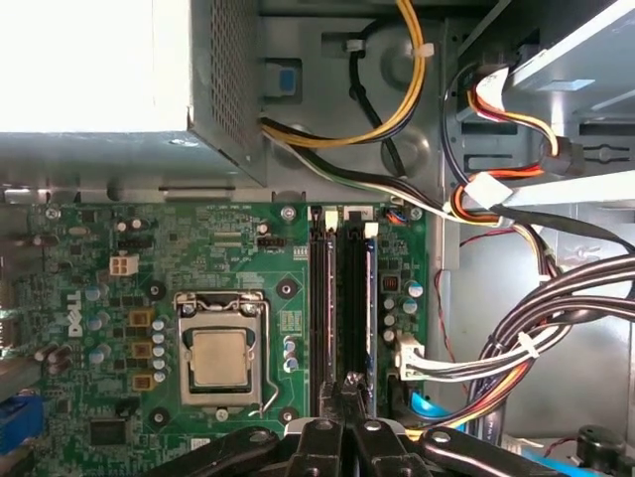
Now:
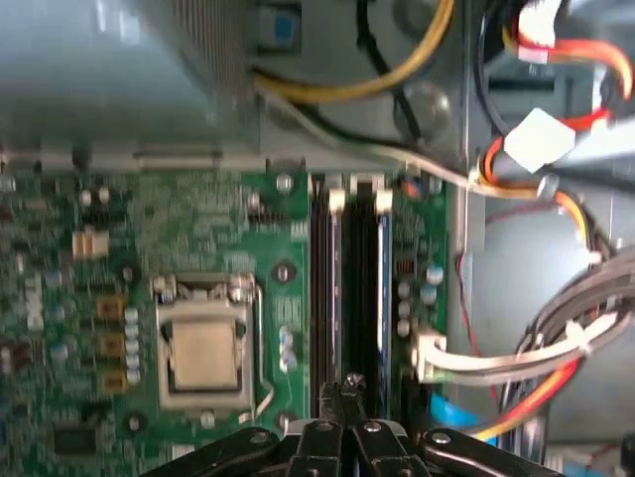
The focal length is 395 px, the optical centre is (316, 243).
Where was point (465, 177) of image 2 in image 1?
[440, 208]
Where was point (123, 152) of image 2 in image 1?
[151, 186]
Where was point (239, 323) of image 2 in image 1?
[249, 332]
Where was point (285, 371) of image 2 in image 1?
[288, 373]
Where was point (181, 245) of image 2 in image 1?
[199, 266]
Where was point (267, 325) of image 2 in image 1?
[273, 333]
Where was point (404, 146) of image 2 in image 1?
[389, 184]
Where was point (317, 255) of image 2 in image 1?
[315, 274]
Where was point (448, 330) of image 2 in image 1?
[428, 337]
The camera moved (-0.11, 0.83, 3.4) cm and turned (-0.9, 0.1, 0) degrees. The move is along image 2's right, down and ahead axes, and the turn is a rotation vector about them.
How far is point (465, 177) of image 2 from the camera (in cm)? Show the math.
Same point in image 1: (440, 208)
Lens distortion: small
With the camera's turn undone = (440, 208) rotated by (0.9, -0.1, 0) degrees = (439, 202)
Disparity in x = 439 - 465 = -26 px
Pixels from centre = 439 - 316 = 123 px
Depth = (focal length × move right - pixels from centre × move ahead) / disparity = (395 × (-0.11) - 123 × 3.4) / (-26) = (-43.45 - 418.2) / (-26) = -461.65 / (-26) = 17.8 cm
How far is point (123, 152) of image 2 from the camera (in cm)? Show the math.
Same point in image 1: (151, 186)
Lens distortion: small
With the camera's turn undone = (151, 186) rotated by (0.9, -0.1, 0) degrees = (150, 180)
Disparity in y = 180 - 152 = 28 px
Pixels from centre = 180 - 243 = -63 px
Depth = (focal length × move down - pixels from centre × move ahead) / disparity = (395 × 0.83 - (-63) × 3.4) / 28 = (327.85 - (-214.2)) / 28 = 542.05 / 28 = 19.4 cm
